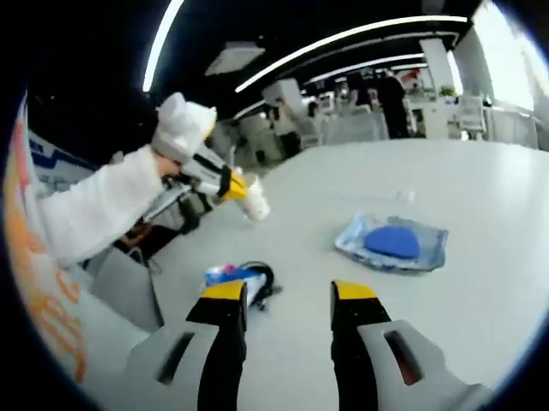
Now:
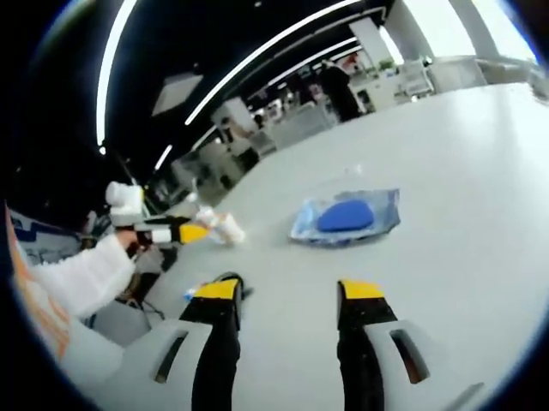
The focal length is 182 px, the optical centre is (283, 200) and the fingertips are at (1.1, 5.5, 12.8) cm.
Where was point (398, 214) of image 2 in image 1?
[444, 257]
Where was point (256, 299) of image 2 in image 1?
[286, 298]
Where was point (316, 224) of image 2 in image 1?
[363, 240]
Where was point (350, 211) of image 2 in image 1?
[398, 238]
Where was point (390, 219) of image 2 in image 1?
[436, 259]
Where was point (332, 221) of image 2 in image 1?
[379, 242]
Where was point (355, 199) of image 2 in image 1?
[404, 227]
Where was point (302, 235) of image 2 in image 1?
[347, 246]
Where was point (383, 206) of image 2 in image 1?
[430, 243]
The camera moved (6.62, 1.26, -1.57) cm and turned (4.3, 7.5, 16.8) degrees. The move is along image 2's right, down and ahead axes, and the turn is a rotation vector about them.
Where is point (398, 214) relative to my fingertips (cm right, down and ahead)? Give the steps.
Match in image 1: (444, 257)
Lens distortion: too large to triangulate
Depth ≈ 21.8 cm
Right of the camera ≈ 16.0 cm
Down from the camera ≈ 2.0 cm
Offset = (right, down, depth) - fingertips = (16.0, 2.0, 21.8) - (1.1, 5.5, 12.8) = (14.9, -3.5, 9.0) cm
Is that point where the fingertips would close? no
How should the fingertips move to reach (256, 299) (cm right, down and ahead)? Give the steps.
Match in image 1: (286, 298)
Lens distortion: too large to triangulate
Depth ≈ 28.0 cm
Right of the camera ≈ -4.7 cm
Down from the camera ≈ 17.2 cm
Offset = (right, down, depth) - fingertips = (-4.7, 17.2, 28.0) - (1.1, 5.5, 12.8) = (-5.8, 11.7, 15.2) cm
Is that point where the fingertips would close? no
